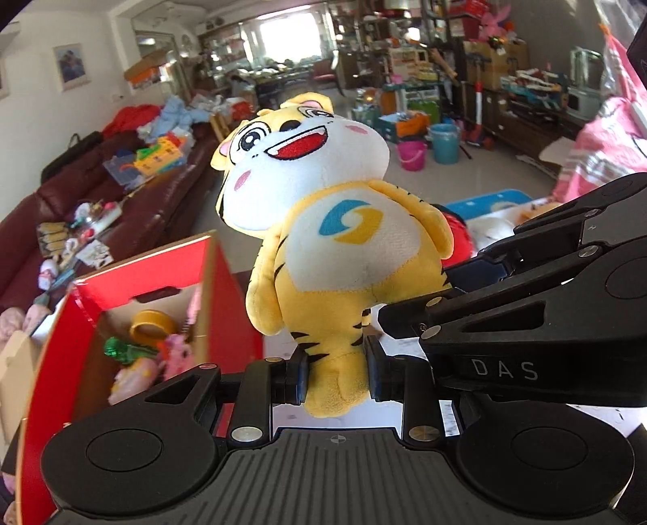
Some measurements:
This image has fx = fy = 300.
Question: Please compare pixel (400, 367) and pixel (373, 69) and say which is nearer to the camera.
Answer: pixel (400, 367)

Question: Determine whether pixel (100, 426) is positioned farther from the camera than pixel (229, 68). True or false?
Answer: false

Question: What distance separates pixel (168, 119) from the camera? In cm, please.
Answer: about 208.5 cm

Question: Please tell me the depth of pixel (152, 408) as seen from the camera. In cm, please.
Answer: about 6.4 cm

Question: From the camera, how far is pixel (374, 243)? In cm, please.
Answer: about 13.1 cm

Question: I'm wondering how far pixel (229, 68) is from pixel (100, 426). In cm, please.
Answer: about 608.9 cm

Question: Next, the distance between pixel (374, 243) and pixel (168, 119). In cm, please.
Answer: about 279.4 cm

